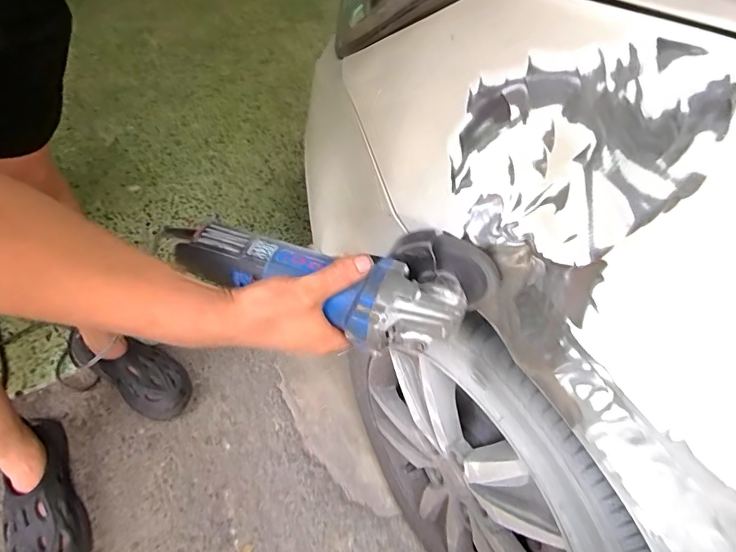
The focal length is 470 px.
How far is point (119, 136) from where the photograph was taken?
1.498 metres

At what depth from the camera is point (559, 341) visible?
368 mm

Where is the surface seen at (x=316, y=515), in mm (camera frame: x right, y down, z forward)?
(-99, 451, 877)

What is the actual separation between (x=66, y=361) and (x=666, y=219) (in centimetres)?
106.5

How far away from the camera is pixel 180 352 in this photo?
3.262 feet

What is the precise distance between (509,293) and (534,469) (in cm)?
20.1

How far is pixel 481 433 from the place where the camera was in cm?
65.7

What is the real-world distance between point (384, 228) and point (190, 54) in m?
1.874

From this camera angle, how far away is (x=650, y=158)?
0.322 meters

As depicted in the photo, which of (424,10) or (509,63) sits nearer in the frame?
(509,63)

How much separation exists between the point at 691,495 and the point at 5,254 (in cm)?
46.6

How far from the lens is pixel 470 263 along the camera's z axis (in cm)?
40.9

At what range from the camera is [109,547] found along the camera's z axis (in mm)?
778

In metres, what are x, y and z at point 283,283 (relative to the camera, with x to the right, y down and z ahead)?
(-0.068, 0.006, 0.366)

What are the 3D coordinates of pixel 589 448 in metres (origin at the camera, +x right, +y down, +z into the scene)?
(0.167, 0.130, 0.368)

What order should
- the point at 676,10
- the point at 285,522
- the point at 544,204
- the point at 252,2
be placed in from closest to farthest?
the point at 676,10 < the point at 544,204 < the point at 285,522 < the point at 252,2

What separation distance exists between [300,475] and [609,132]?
32.01 inches

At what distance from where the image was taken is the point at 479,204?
17.14 inches

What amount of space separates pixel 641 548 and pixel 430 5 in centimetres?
53.1

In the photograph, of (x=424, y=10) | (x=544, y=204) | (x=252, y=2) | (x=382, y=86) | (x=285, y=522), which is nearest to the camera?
(x=544, y=204)

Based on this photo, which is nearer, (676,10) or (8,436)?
(676,10)

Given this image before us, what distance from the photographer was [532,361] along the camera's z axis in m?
0.402
